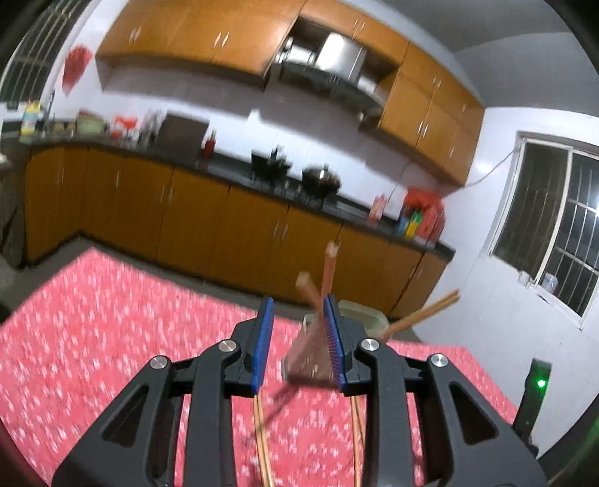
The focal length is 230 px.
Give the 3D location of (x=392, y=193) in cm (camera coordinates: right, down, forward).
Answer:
(92.0, -48.6, 211.3)

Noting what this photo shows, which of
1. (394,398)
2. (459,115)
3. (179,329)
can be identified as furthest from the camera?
(459,115)

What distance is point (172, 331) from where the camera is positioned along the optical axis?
32.8 cm

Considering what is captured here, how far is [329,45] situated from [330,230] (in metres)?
1.44

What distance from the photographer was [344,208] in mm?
1893

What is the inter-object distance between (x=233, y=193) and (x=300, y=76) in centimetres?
98.8

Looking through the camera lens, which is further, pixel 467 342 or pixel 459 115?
pixel 459 115

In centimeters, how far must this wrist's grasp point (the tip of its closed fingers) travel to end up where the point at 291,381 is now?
28.6

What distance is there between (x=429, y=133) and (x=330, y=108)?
2.923 ft

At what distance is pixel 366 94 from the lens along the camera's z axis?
1336 millimetres

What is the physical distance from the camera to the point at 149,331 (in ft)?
0.99

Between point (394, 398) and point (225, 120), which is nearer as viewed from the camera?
point (394, 398)

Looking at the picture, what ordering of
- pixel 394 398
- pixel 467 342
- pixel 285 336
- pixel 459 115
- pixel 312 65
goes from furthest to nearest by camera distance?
pixel 459 115, pixel 467 342, pixel 312 65, pixel 285 336, pixel 394 398

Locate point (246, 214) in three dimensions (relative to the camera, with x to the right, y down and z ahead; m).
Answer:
(-0.317, -0.174, 1.384)

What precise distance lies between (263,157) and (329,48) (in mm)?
1032

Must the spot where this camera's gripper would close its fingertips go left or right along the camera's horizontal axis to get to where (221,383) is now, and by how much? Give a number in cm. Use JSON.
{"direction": "left", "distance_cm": 2.5}

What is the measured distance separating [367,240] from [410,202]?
0.83m

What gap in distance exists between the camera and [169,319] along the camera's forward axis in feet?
1.14

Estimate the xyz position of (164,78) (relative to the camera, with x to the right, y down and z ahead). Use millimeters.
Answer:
(-1186, -1450, 1381)

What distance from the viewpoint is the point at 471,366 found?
540 mm

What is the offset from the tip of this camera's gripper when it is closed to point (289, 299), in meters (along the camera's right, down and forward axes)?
(-0.070, 0.375, 1.535)

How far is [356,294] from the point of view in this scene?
5.758ft

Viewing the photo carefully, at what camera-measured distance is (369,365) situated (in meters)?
0.07

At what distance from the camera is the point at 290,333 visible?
1.508 feet

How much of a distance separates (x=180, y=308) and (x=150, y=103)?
6.629 ft

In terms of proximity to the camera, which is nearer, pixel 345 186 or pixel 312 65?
pixel 312 65

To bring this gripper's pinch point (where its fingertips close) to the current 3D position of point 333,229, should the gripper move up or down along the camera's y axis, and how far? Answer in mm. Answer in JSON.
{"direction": "up", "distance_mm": 129}
